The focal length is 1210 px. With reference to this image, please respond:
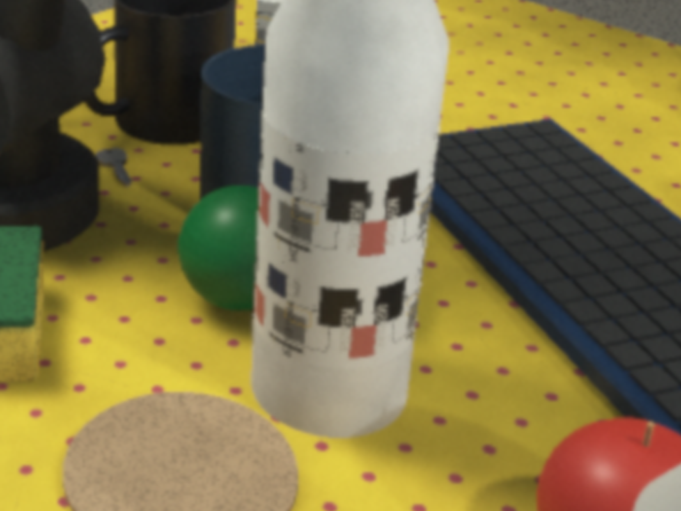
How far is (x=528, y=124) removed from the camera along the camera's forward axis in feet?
2.74

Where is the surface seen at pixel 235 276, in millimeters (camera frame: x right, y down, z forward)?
(-54, 11, 617)

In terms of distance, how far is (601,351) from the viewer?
2.071ft

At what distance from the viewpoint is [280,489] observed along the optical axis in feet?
1.78

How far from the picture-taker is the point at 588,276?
2.241 ft

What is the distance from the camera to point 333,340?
0.55 m

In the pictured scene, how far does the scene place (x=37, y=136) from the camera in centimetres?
67.1

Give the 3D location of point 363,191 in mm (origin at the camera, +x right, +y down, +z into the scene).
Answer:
(9, -27, 509)

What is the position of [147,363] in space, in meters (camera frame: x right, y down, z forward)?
(-0.098, 0.055, 0.612)

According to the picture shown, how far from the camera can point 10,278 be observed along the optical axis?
0.59 m

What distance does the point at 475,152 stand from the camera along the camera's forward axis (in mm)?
796

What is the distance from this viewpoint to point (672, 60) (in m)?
0.99
